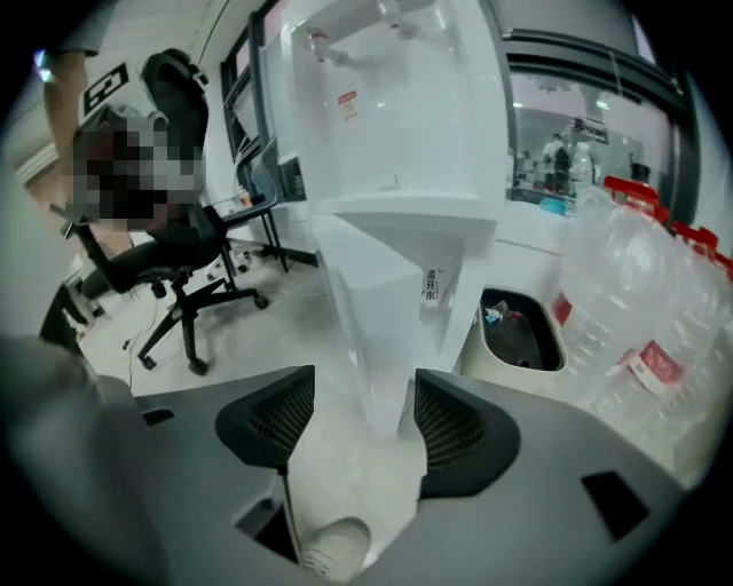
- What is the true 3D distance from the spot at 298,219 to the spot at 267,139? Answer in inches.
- 41.5 in.
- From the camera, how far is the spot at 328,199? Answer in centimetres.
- 26.8 cm.
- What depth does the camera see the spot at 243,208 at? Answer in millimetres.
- 1049 mm.
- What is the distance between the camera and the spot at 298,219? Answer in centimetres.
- 93.1 cm.
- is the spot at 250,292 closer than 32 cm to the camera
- No.
